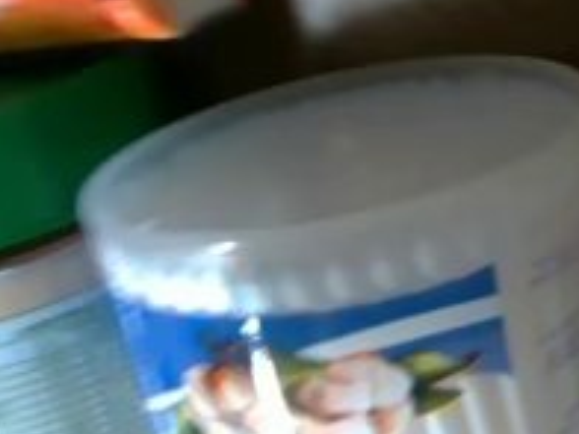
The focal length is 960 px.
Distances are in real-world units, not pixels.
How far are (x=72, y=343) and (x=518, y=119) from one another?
3.34 inches

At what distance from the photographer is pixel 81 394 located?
0.171 m

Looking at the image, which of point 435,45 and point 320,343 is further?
point 435,45

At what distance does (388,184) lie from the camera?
118mm

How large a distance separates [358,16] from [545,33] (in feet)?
0.114

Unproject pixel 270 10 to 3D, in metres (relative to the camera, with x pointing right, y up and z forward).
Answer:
(-0.003, 0.039, 0.182)

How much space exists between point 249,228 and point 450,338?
27mm

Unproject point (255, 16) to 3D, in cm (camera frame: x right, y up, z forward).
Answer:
(-0.6, 3.8, 18.5)

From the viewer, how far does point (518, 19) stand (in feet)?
0.523

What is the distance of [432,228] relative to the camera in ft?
0.365

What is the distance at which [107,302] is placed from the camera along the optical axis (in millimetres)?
169

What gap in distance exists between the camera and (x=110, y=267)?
133 millimetres

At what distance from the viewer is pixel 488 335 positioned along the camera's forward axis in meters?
0.116

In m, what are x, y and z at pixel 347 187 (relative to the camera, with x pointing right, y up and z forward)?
(0.008, 0.004, 0.120)

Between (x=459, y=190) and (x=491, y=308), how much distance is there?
0.015 metres

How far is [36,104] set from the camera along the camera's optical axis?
16.1 cm

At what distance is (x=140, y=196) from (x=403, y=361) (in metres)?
0.044

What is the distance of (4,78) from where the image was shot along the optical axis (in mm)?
173

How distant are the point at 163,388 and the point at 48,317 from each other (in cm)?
4.0
